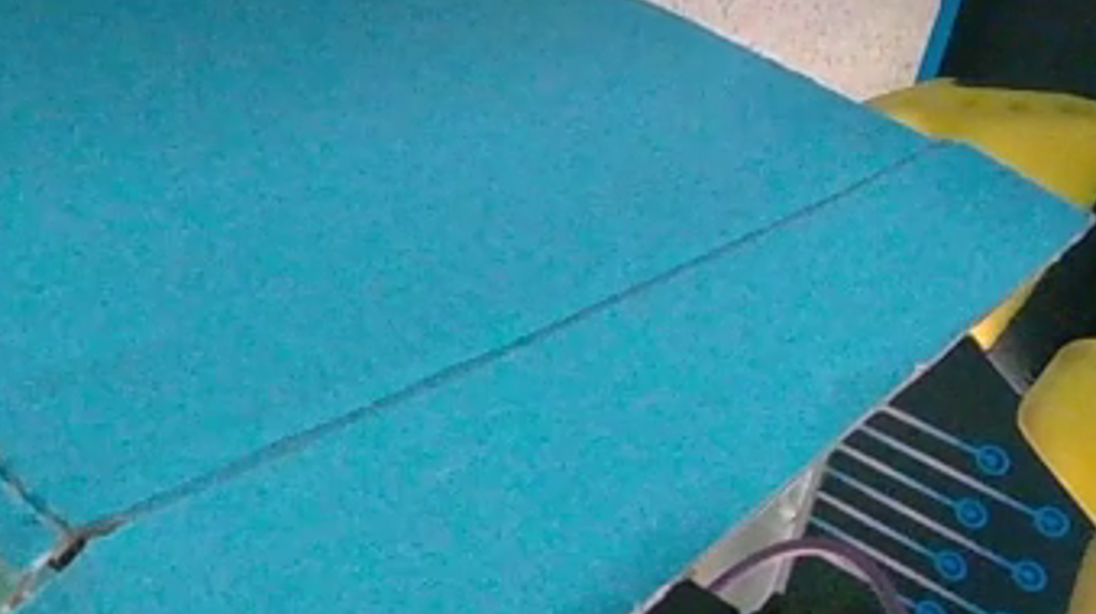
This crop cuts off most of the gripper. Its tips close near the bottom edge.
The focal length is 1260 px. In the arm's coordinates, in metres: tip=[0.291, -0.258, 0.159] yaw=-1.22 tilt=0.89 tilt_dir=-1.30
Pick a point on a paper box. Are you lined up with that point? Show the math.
Paper box: pixel (231, 224)
Where the gripper would land if lowered straight down: (285, 480)
Error right in the image ≈ 0.025 m (as if seen from straight overhead; perspective puts the point's pixel left of the landing spot)
Error up in the image ≈ -0.003 m
Image right, in the arm's axes = (cos(yaw), sin(yaw)) = (cos(-1.22), sin(-1.22)) = (0.344, -0.939)
Image up, in the arm's axes = (-sin(yaw), cos(yaw)) = (0.939, 0.344)
Move = error right · image right + error up · image up = 0.025 · (0.344, -0.939) + (-0.003) · (0.939, 0.344) = (0.006, -0.025) m
New position = tip + move = (0.291, -0.258) + (0.006, -0.025) = (0.297, -0.283) m
Length of the move = √(0.006² + (-0.025)²) = 0.026 m
Lined up (within 0.02 m)? 0.026 ≥ 0.02, so no
